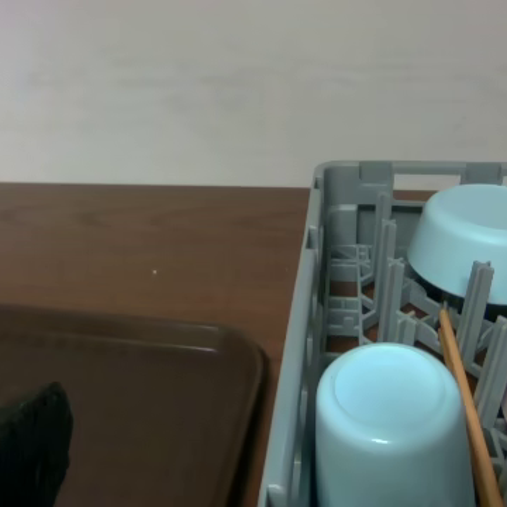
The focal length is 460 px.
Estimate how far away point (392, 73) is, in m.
0.522
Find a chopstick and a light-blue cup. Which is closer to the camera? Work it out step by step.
Chopstick: at (485, 485), depth ≈ 22.7 cm
Light-blue cup: at (390, 442), depth ≈ 15.8 cm
Comparison: 15.8 < 22.7
Closer to the camera: light-blue cup
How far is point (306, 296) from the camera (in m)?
0.236
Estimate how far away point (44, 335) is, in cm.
36.5
